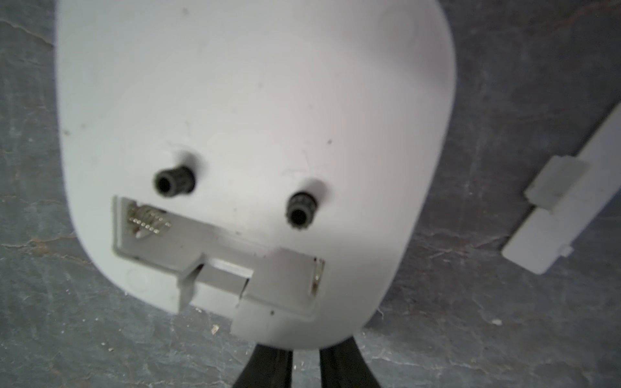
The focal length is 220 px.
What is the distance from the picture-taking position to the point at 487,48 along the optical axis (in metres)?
0.070

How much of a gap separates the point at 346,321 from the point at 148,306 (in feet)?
0.376

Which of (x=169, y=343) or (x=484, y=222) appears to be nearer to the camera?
(x=484, y=222)

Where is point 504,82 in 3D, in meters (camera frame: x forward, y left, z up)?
(0.071, -0.065, 0.032)

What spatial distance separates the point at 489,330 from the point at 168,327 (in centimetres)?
15.6

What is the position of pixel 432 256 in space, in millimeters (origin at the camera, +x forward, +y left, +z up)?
(88, -51, -26)

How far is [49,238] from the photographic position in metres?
0.117

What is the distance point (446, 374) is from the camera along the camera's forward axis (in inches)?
3.93

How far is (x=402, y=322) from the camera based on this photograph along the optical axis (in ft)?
0.318

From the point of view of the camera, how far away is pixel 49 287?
126mm

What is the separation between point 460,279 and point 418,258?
0.062 ft

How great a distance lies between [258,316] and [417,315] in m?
0.073

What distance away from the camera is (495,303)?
0.089m

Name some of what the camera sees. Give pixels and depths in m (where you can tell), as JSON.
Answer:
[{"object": "alarm", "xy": [255, 111]}, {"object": "spring contact", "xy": [149, 221]}, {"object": "white cover plate", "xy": [551, 221], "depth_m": 0.077}]

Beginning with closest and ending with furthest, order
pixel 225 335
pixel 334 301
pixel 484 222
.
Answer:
pixel 334 301 < pixel 484 222 < pixel 225 335

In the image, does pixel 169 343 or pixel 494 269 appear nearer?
pixel 494 269

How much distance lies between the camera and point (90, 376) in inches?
5.47

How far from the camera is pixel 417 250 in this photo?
88 mm
